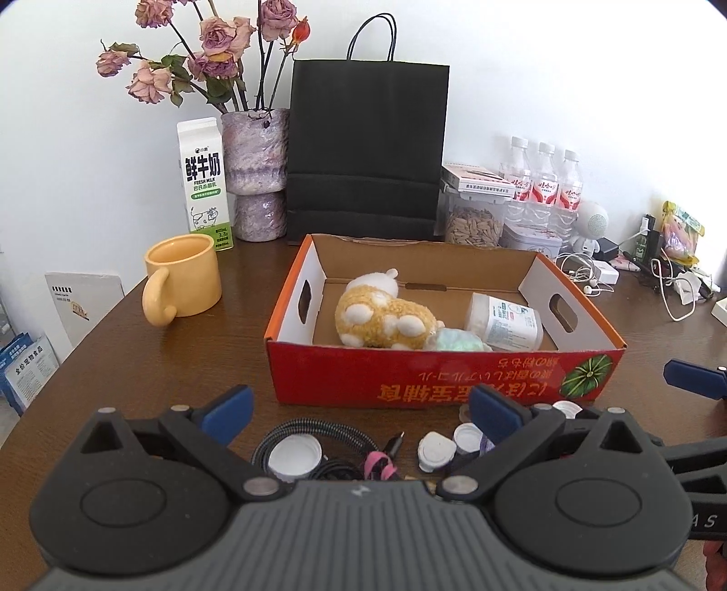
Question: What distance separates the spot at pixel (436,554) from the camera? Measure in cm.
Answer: Close to 4.1 cm.

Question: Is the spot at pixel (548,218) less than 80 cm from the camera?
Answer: yes

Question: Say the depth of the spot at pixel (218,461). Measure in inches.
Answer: Looks like 2.6 in.

